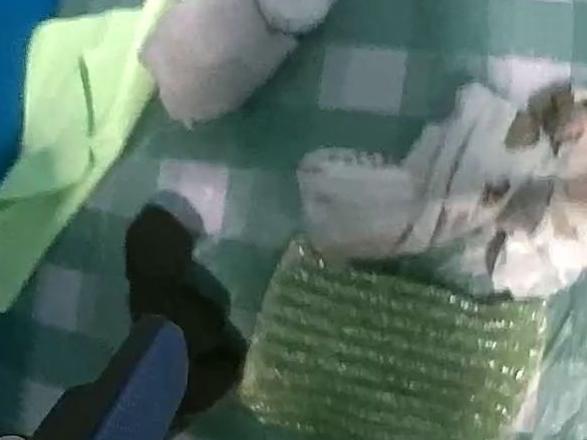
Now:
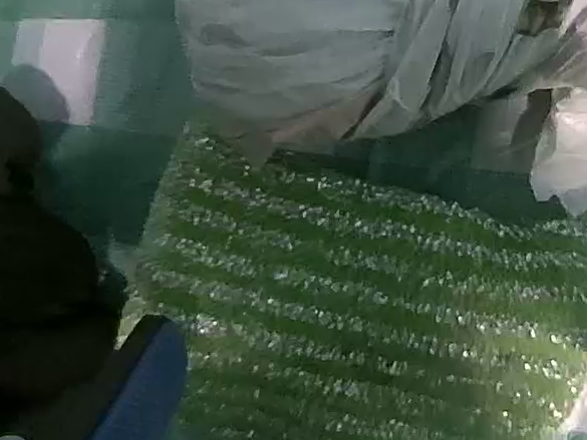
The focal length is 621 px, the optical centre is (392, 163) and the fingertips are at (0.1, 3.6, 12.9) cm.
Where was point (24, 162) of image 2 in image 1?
[182, 258]
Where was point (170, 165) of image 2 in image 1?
[280, 265]
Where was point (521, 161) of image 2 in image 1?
[489, 267]
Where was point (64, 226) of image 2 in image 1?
[210, 299]
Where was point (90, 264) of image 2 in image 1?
[219, 323]
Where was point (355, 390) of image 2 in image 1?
[388, 398]
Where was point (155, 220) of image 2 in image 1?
[270, 297]
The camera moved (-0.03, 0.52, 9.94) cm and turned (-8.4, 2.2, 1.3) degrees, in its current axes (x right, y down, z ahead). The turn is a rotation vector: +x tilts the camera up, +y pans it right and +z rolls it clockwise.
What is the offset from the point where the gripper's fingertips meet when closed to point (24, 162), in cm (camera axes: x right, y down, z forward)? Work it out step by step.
In image 1: (182, 258)
Lens distortion: too large to triangulate
Estimated depth ≈ 13.5 cm
Right of the camera ≈ -9.2 cm
Down from the camera ≈ 0.0 cm
Offset = (right, down, depth) - fingertips = (-9.2, 0.0, 13.5) - (0.1, 3.6, 12.9) = (-9.3, -3.6, 0.6) cm
Between the fingers? no
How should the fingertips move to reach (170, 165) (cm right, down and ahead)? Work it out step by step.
In image 1: (280, 265)
Lens distortion: too large to triangulate
Estimated depth ≈ 13.9 cm
Right of the camera ≈ -5.2 cm
Down from the camera ≈ 0.1 cm
Offset = (right, down, depth) - fingertips = (-5.2, 0.1, 13.9) - (0.1, 3.6, 12.9) = (-5.3, -3.5, 1.0) cm
Between the fingers? no
